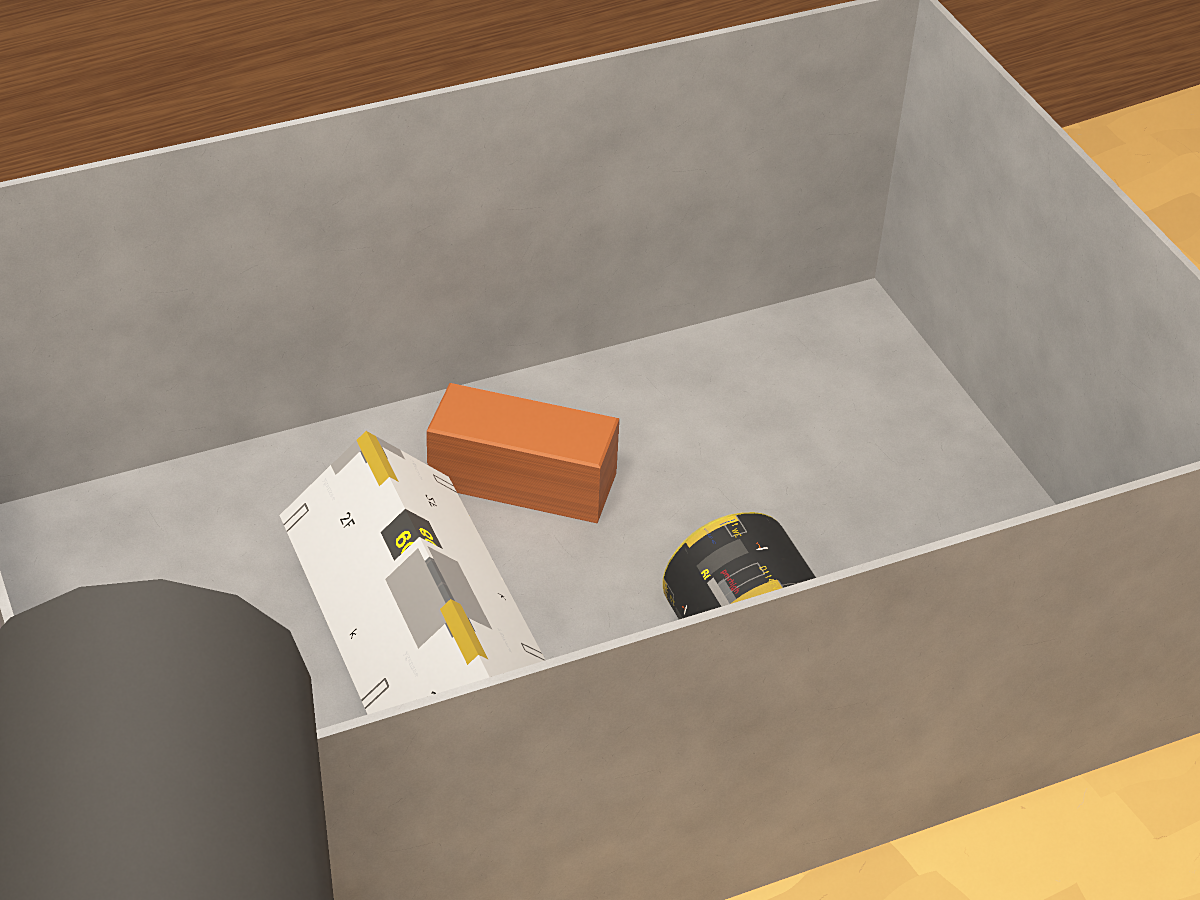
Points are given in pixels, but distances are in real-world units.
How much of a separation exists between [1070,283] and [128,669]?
27.47 inches

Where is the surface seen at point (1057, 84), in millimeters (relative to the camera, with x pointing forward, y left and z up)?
(2637, -567, 453)

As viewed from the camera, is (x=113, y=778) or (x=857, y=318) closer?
(x=113, y=778)

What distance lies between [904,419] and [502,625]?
1.111ft

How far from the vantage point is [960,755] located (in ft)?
3.439

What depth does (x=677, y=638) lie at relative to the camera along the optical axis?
0.888 metres

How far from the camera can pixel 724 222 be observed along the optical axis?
4.283ft

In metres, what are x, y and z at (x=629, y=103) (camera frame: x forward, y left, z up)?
(1.212, -0.017, 0.197)

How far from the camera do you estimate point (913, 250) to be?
4.381ft

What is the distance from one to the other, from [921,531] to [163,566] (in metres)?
0.433

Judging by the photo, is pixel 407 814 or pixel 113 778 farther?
pixel 407 814

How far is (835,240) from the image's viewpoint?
135.6cm

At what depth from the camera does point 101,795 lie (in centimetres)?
59.0

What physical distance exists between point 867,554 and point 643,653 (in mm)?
358

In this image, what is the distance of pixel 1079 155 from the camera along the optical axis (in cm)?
113.3

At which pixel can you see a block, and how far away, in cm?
(524, 451), 120.1 cm

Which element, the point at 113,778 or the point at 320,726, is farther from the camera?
the point at 320,726

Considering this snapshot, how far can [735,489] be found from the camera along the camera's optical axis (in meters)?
1.250
